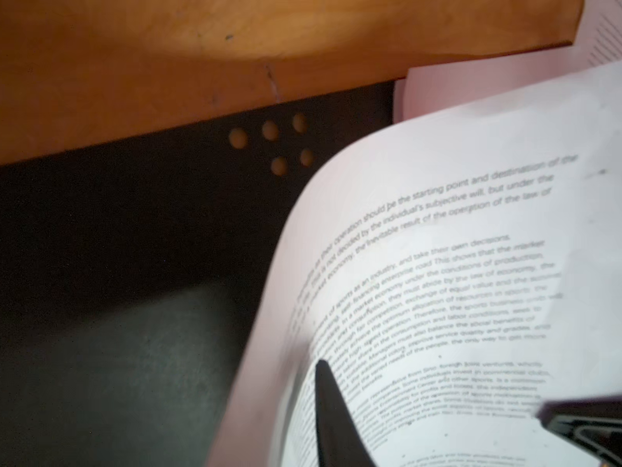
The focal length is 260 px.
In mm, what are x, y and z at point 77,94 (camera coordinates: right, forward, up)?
(-77, 80, 43)

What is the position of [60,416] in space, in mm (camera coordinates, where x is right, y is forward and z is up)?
(-94, 94, -64)

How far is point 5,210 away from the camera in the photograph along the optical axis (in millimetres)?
76

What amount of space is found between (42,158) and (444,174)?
5.62 inches

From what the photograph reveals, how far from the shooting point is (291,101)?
0.381ft

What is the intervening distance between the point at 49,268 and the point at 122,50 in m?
0.074

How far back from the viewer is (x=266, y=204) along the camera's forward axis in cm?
11.9

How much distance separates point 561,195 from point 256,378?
133mm

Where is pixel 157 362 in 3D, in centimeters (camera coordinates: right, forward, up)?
(-6.5, 10.8, -5.1)

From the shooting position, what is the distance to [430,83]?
0.512 feet

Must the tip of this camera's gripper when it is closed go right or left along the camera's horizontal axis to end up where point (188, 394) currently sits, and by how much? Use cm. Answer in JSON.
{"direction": "left", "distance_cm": 4.9}

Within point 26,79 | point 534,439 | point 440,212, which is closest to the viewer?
point 26,79

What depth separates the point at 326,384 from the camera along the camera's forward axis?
0.082 metres

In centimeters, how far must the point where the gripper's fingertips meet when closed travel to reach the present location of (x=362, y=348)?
4.4

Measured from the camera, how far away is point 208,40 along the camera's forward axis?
0.096 meters

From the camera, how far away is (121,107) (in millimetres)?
86

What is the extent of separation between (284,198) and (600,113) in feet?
0.406

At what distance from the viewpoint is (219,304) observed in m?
0.117

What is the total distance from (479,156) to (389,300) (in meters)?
0.066

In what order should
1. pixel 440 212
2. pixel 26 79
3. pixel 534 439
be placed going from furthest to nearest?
1. pixel 534 439
2. pixel 440 212
3. pixel 26 79

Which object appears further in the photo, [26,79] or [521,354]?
[521,354]

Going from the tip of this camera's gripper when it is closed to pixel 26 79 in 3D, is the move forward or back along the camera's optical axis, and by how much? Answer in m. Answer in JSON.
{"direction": "back", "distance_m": 0.022}

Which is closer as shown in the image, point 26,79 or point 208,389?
point 26,79

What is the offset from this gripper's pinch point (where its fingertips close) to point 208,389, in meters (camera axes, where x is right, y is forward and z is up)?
(-0.041, 0.027, -0.021)

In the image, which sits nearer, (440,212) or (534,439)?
(440,212)

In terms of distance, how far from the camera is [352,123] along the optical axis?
0.442ft

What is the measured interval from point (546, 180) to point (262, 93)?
0.120 metres
